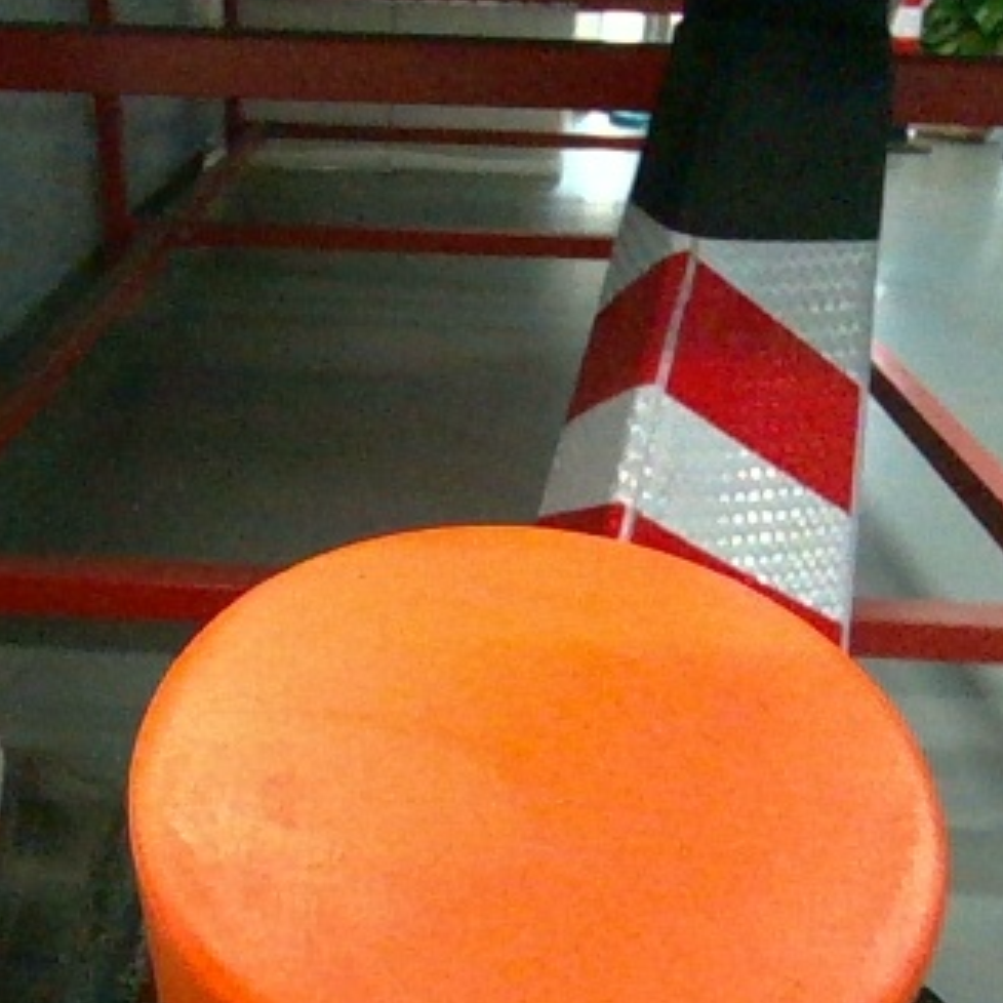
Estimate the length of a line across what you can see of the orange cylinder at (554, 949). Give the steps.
Real span: about 4.0 cm
Opposite edges: (155, 949), (930, 949)
Span in pixels = 930 - 155 = 775 px
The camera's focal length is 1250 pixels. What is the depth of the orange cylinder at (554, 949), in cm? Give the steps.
Distance = focal length * real span / span in pixels = 1250 * 4.0 / 775 = 6.5 cm
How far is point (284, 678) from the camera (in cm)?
7.0
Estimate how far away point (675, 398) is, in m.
0.615
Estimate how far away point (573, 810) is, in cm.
6.5
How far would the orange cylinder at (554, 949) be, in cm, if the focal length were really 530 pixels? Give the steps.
Distance = focal length * real span / span in pixels = 530 * 4.0 / 775 = 2.7 cm
